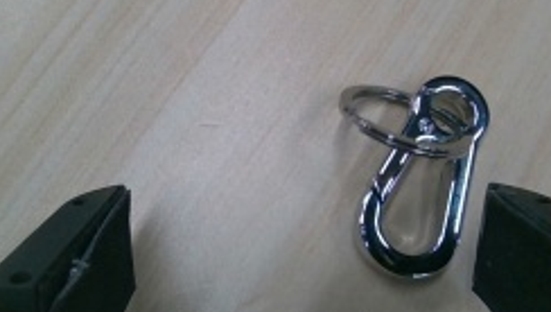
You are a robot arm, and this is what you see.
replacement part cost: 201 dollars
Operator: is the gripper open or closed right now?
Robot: the gripper is open, with a wide gap between its two fingers.
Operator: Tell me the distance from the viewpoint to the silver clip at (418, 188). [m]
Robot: Estimated at 0.118 m.
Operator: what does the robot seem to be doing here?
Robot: probably picking up the carabiner clip
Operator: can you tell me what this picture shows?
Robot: a shiny silver carabiner clip with a key ring on it lies on a light wood-grain surface, with two black gripper fingers at the bottom corners.
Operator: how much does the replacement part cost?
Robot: 201 dollars
